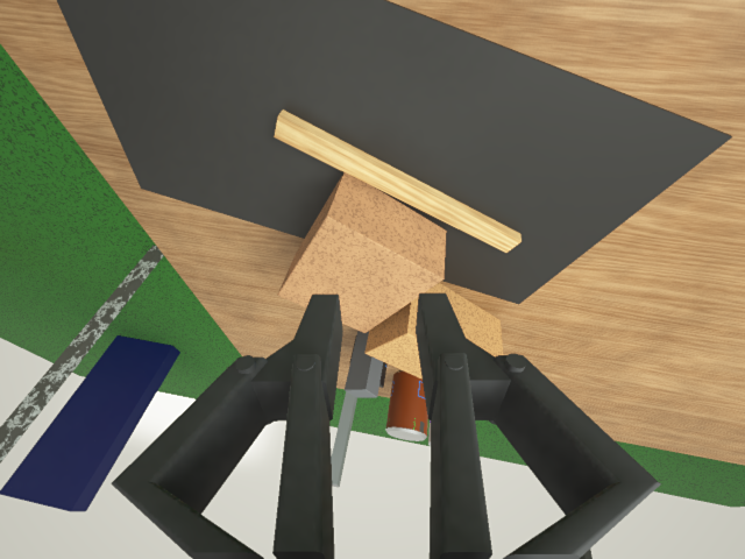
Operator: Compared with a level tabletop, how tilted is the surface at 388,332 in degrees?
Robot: 90
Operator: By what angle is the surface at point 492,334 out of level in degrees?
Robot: 90
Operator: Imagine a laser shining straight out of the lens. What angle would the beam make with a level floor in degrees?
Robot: 37
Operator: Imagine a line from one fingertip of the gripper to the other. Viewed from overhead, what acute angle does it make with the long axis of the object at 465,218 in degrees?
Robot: 26
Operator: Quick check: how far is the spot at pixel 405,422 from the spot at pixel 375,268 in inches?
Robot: 14.7
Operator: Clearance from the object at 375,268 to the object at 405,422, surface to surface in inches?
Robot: 10.0
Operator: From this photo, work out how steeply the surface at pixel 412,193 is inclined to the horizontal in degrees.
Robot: 1
